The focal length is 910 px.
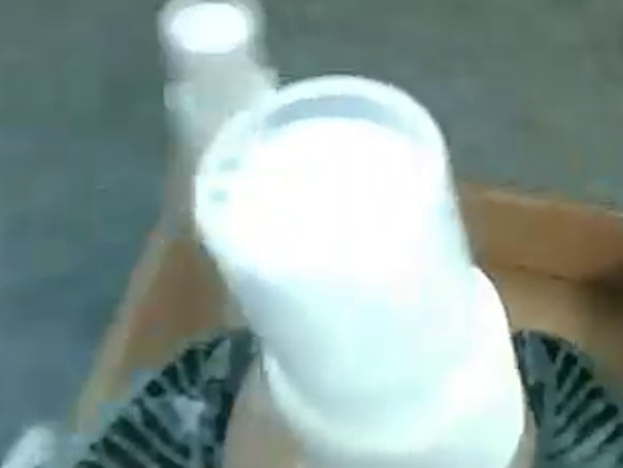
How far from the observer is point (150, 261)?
0.271 meters

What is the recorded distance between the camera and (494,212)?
0.275 metres

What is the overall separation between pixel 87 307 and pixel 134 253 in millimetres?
23

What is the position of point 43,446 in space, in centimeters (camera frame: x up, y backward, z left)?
(-6.1, -27.7, 7.6)

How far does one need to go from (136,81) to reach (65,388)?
4.72 inches

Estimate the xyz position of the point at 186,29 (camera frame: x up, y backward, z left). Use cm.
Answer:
(4.1, -18.3, 2.5)

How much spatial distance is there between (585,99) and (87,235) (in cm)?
18.6

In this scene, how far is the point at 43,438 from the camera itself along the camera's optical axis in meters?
0.280

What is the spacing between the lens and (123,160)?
339 mm

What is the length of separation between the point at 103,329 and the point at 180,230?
5.2 centimetres

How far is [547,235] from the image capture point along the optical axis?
0.904 ft

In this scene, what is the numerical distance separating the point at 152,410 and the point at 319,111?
0.131ft

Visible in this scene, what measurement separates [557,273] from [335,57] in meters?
0.124

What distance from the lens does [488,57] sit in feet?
1.128

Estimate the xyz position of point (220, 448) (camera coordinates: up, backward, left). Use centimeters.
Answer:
(-2.5, -10.9, 1.0)

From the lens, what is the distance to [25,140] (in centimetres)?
34.8

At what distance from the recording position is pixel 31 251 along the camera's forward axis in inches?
12.81

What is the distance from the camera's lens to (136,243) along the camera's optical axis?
12.71 inches
